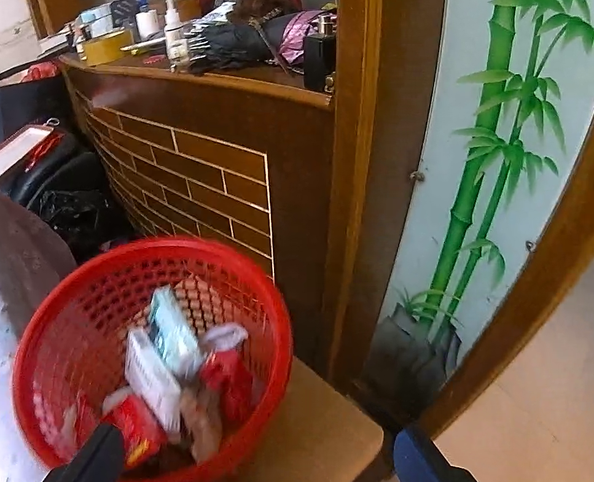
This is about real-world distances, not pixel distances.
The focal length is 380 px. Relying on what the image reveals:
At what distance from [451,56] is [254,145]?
0.967ft

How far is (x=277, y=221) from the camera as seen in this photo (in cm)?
60.1

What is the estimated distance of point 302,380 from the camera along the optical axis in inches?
15.76

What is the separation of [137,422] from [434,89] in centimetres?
49.2

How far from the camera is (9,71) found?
42.79 inches

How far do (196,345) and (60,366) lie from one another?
0.120m

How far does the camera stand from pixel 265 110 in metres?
0.468

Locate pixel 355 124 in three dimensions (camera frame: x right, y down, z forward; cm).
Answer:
(6.4, -12.7, 39.2)

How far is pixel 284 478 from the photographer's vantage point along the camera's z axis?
1.044ft

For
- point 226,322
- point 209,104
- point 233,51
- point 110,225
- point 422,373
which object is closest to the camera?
point 226,322

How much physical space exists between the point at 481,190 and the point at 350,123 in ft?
0.675

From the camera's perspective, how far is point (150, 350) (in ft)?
0.982

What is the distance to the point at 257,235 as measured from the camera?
0.655 m

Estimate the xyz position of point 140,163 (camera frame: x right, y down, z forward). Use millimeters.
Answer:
(-333, -184, 769)

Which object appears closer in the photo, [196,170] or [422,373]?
[196,170]

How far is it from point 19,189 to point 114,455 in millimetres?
1164

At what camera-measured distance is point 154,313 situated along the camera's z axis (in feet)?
1.006

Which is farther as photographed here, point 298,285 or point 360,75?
point 298,285

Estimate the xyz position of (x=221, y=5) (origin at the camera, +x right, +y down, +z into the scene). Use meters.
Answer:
(-0.129, -0.473, 0.627)

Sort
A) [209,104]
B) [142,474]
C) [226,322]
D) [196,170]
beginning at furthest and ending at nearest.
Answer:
[196,170]
[209,104]
[226,322]
[142,474]

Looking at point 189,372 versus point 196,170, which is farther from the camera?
point 196,170

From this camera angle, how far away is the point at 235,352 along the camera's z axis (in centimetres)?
24.6

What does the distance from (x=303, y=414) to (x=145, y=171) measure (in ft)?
2.059
